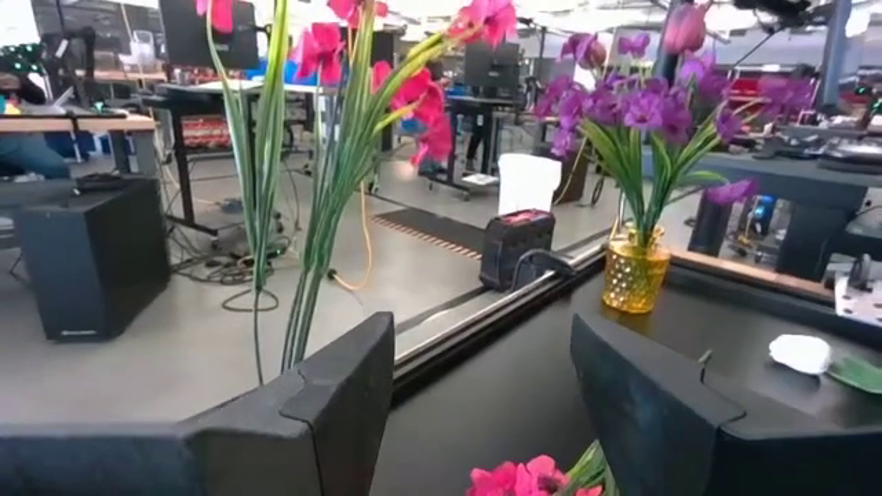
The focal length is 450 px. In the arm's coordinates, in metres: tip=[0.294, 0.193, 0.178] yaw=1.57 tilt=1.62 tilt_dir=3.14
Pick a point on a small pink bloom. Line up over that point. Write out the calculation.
Small pink bloom: at (320, 47)
Where the gripper would land: below the image
Error right in the image ≈ -0.086 m
Error up in the image ≈ 0.173 m
Image right, in the arm's axes = (cos(yaw), sin(yaw)) = (cos(1.57), sin(1.57)) = (0.001, 1.000)
Image up, in the arm's axes = (-sin(yaw), cos(yaw)) = (-1.000, 0.001)
Move = error right × image right + error up × image up = -0.086 × (0.001, 1.000) + 0.173 × (-1.000, 0.001) = (-0.173, -0.086) m
New position = tip + move = (0.294, 0.193) + (-0.173, -0.086) = (0.121, 0.107) m
Length of the move = √((-0.173)² + (-0.086)²) = 0.193 m
Lined up to begin with (within 0.02 m)? 0.193 ≥ 0.02, so no
